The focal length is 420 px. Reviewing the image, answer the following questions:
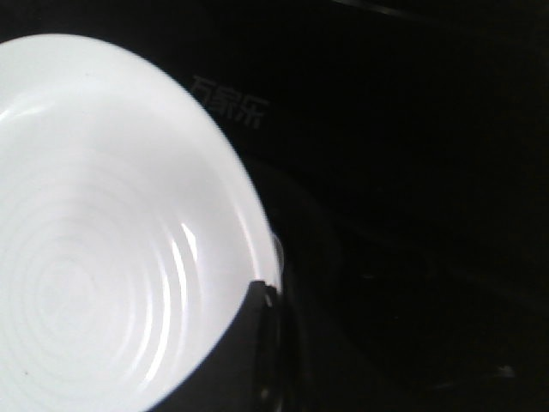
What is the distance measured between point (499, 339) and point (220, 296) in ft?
0.392

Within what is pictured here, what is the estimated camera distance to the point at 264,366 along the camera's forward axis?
0.074 meters

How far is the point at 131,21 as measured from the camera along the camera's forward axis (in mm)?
249

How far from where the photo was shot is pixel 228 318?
0.123 m

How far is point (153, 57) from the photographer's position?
241 mm

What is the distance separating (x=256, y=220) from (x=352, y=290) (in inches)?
3.46

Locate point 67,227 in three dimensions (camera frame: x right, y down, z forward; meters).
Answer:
(-0.066, 0.010, 0.138)

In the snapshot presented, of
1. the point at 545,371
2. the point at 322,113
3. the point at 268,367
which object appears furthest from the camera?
the point at 322,113

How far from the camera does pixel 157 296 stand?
0.132 metres

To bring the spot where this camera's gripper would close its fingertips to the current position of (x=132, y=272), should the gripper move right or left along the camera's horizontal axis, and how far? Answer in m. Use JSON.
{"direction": "left", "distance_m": 0.047}

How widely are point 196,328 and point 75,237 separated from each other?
0.162ft

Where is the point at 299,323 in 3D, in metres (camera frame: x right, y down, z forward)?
(0.006, 0.026, 0.088)

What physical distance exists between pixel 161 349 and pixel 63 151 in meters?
0.070

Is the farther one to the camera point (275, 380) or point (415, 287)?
point (415, 287)

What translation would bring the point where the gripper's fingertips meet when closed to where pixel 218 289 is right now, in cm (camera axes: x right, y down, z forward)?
(-1.9, -0.4, 1.0)

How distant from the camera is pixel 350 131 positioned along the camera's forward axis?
20.3cm

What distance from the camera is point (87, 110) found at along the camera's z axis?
13.1cm

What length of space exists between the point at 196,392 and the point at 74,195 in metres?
0.094

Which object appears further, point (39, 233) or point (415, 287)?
point (415, 287)

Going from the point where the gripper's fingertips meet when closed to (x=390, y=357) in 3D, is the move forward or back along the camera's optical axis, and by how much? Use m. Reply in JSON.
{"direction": "forward", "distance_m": 0.062}

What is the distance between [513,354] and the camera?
16.8 cm

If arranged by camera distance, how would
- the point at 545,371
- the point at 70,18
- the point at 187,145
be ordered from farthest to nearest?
the point at 70,18, the point at 545,371, the point at 187,145

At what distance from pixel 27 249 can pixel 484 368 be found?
0.573 ft

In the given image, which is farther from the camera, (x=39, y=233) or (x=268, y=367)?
(x=39, y=233)

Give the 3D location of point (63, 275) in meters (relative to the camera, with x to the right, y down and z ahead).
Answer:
(-0.067, 0.026, 0.137)

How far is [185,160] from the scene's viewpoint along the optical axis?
13.2 cm

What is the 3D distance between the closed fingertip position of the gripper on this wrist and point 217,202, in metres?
0.038
